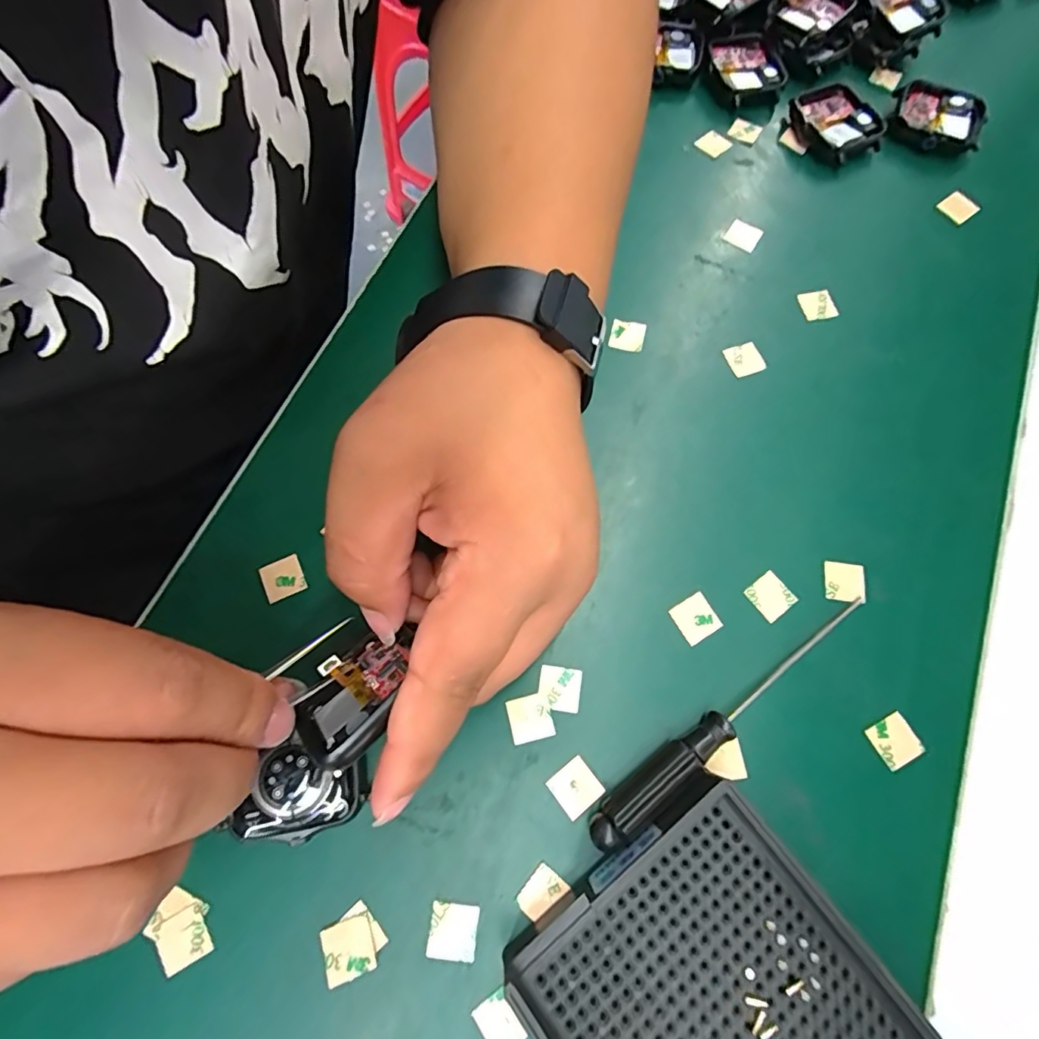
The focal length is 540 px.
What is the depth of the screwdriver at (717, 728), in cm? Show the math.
Opposite edges: (602, 853), (856, 599)
True span parallel to the image plane ≈ 12.7 cm
Span in pixels = sqrt((856 - 602)^2 + (853 - 599)^2) = 359 px
Depth = focal length * true span / span in pixels = 540 * 12.7 / 359 = 19.1 cm
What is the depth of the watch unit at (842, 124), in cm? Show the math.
Opposite edges: (799, 142), (876, 111)
True span parallel to the image plane ≈ 4.5 cm
Span in pixels = sqrt((876 - 799)^2 + (142 - 111)^2) = 83 px
Depth = focal length * true span / span in pixels = 540 * 4.5 / 83 = 29.3 cm
